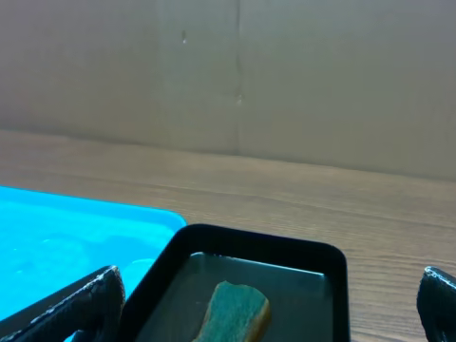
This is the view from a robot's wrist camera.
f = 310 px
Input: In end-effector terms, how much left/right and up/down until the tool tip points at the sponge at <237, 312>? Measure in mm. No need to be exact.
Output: Left: 28 mm; down: 149 mm.
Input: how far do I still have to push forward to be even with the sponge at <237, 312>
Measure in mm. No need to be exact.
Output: 117 mm.
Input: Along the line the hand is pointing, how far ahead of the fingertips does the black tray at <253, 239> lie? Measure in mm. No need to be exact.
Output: 211 mm.
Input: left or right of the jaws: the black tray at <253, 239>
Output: Left.
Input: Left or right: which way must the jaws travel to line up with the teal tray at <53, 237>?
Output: Left.
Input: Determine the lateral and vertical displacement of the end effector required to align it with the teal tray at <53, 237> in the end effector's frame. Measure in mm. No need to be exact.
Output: Left: 269 mm; down: 163 mm.
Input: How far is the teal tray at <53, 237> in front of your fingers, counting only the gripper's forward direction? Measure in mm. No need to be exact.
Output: 236 mm.
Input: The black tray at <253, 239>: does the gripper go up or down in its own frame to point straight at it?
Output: Down.
